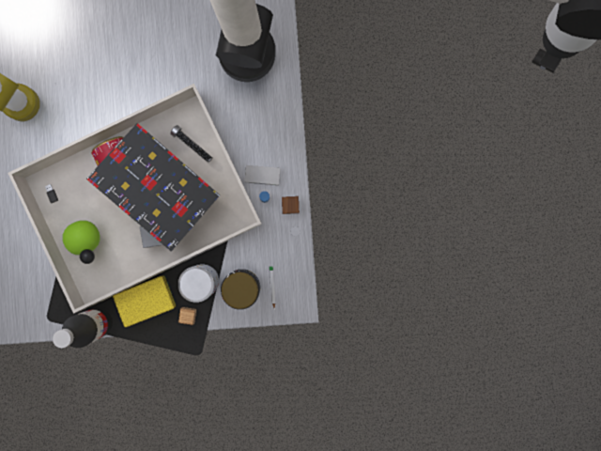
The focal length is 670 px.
Taking the book at 153,187 as the reference, how far behind it is the point at 539,357 in depth? No need to be exact.
3 ft
What's the z-distance of the cube at 187,316 from the camera? No need to be exact.
4 ft
Which is nearer in depth, the point at 249,108 or the point at 248,7?
the point at 248,7
From this vantage point, how far off is the bolt at 190,143? No need to be exact.
4 ft
